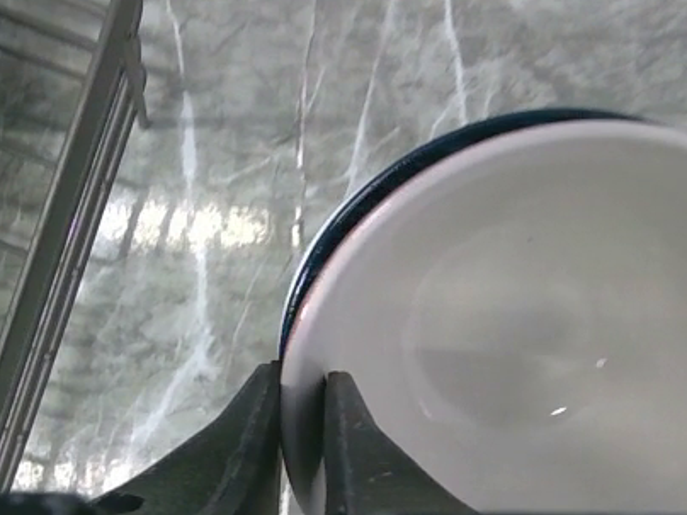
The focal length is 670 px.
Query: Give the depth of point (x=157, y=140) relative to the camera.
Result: It's roughly 24.1 cm from the lens.
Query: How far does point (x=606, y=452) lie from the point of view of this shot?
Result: Approximately 17.5 cm.
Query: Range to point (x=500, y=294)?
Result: Looks like 17.9 cm.
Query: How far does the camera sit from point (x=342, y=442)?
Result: 9.7 cm from the camera.
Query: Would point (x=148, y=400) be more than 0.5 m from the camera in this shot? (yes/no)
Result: No
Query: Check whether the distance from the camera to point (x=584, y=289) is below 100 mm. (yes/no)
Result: No
